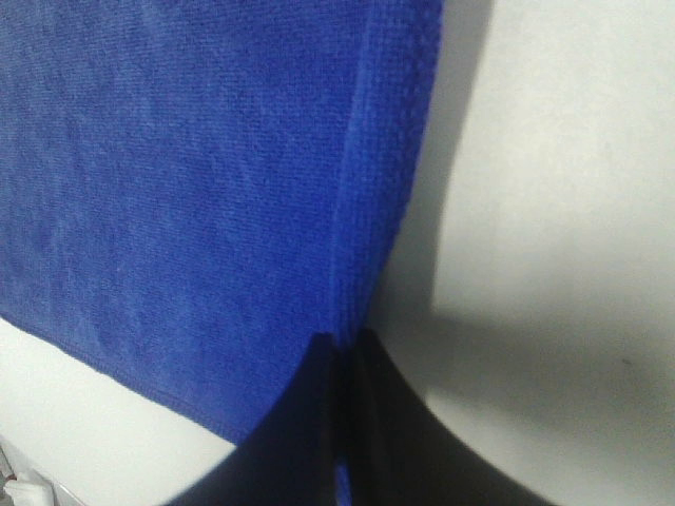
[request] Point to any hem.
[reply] (x=369, y=244)
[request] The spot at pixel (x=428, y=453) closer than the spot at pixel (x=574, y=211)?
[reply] Yes.
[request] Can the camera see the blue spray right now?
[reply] No.
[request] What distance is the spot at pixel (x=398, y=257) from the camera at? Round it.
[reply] Approximately 12 cm.
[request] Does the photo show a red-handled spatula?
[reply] No.
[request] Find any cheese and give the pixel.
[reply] I don't see any cheese in this image.
